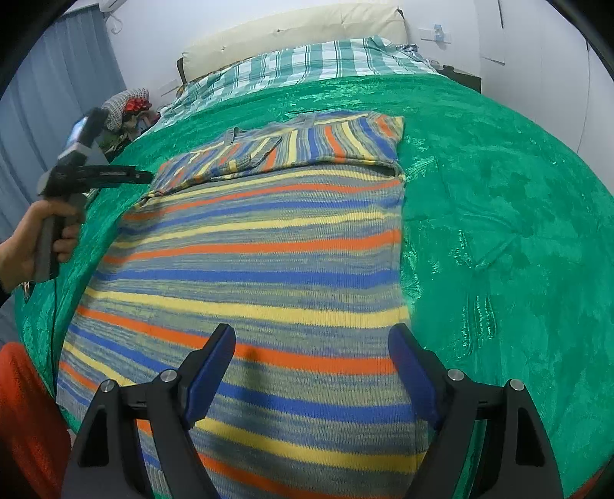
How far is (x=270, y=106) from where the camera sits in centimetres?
52.0

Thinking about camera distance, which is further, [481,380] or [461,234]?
[461,234]

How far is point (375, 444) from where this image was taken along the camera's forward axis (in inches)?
3.67

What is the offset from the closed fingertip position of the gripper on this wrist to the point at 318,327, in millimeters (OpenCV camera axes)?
(5, 1, 11)

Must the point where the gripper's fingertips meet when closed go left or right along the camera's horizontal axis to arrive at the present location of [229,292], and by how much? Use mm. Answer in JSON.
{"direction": "left", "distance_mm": 61}

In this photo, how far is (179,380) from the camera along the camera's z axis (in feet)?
0.224

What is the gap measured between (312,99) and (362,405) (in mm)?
622

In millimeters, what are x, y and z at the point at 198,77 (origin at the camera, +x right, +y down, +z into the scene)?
(-872, -1487, 1274)

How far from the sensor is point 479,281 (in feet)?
0.428

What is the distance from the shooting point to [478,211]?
0.170 m

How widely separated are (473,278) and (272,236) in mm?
158

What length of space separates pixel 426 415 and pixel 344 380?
6.2 cm

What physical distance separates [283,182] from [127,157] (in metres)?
0.989

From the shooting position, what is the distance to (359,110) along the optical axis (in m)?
0.372

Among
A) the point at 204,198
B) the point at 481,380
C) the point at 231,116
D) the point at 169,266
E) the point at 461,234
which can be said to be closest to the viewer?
the point at 481,380

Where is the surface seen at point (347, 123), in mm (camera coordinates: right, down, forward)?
(59, -222, 318)

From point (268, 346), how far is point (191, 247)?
13.4 centimetres

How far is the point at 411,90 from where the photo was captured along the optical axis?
17.60 inches

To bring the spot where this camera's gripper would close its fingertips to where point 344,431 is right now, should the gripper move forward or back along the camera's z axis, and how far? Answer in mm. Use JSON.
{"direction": "back", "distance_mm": 28}

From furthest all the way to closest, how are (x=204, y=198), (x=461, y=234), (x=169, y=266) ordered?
(x=204, y=198), (x=169, y=266), (x=461, y=234)

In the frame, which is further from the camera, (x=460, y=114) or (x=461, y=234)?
(x=460, y=114)

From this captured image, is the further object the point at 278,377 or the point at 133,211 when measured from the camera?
the point at 133,211

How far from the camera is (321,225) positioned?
19.1cm

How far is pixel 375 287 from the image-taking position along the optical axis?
147mm

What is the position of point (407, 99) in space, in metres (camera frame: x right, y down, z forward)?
(0.219, -0.370, 0.398)

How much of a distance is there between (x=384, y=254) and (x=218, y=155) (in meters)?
0.312

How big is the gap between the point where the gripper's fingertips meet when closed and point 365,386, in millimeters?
44
